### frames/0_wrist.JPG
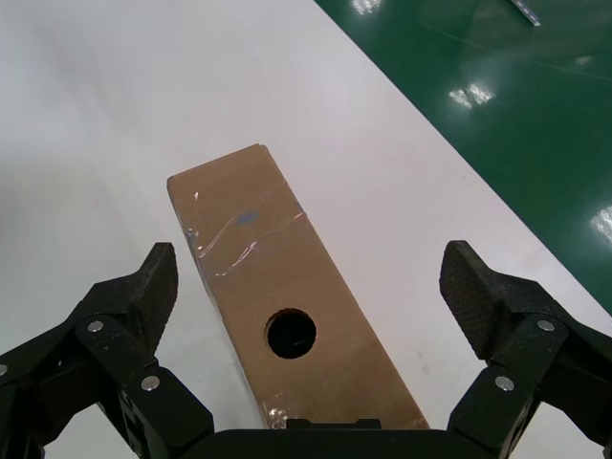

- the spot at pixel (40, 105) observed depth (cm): 53.2
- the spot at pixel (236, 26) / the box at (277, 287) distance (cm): 55.6
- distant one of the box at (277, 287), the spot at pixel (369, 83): spot at pixel (369, 83)
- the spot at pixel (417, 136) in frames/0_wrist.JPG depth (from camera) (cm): 52.3
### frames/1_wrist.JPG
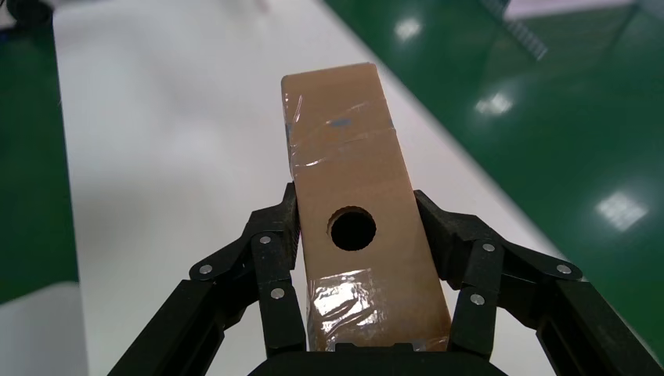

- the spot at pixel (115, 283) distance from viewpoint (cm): 39.7
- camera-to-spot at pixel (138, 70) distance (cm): 59.1
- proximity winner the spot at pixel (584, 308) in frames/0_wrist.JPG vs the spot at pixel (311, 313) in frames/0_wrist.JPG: spot at pixel (311, 313) in frames/0_wrist.JPG
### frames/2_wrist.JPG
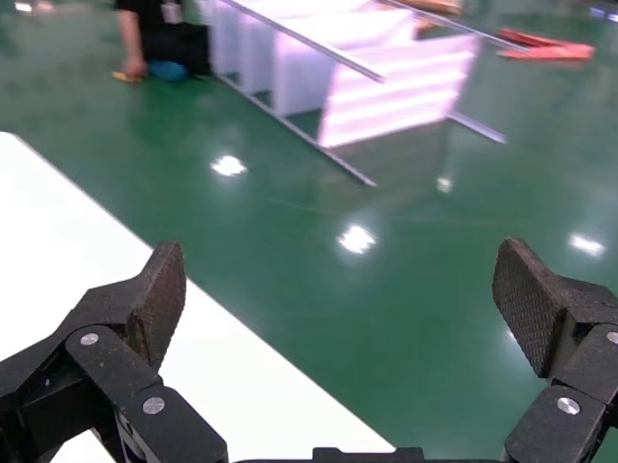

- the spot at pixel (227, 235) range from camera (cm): 172.7
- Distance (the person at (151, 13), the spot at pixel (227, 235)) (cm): 141.3
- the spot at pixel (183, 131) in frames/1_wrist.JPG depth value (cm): 51.5
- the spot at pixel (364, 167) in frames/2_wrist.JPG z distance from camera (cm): 211.2
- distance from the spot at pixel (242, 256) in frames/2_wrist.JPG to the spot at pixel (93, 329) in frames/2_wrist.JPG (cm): 156.1
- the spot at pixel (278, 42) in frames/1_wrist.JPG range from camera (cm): 62.5
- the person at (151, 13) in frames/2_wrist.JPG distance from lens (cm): 244.4
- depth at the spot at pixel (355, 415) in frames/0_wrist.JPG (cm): 14.5
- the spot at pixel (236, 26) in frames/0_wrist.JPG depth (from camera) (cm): 61.1
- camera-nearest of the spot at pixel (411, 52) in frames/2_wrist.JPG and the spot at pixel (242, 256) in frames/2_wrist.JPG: spot at pixel (242, 256) in frames/2_wrist.JPG
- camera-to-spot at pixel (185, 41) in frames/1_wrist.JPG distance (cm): 63.1
